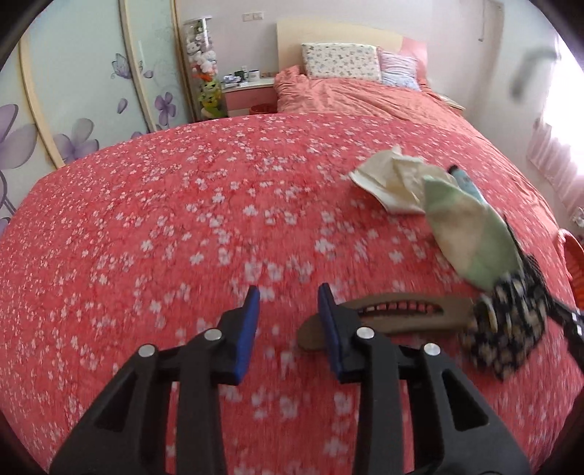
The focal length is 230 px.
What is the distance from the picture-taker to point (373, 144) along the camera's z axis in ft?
0.849

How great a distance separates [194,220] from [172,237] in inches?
0.95

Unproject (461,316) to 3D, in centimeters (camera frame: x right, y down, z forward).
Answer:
(10.6, 4.8, 10.2)

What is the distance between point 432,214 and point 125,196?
0.313 meters

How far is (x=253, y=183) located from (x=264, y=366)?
0.522 feet

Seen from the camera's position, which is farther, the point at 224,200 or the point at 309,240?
the point at 224,200

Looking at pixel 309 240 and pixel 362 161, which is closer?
pixel 309 240

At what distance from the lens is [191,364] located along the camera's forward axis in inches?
2.38

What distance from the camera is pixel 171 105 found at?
4.522ft

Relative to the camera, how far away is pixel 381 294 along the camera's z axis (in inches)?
4.81

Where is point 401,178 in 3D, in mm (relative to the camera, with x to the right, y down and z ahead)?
(92, -50, 164)

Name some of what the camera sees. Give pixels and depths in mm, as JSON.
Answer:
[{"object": "pale green cloth", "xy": [470, 234], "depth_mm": 134}]

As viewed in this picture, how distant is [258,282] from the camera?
0.474ft

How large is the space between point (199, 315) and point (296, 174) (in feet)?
0.510

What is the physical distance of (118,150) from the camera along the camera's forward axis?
0.987 feet

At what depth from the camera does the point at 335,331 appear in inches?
3.19

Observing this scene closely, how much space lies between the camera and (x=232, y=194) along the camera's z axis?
0.652 feet

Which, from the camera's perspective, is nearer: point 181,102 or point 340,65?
point 340,65
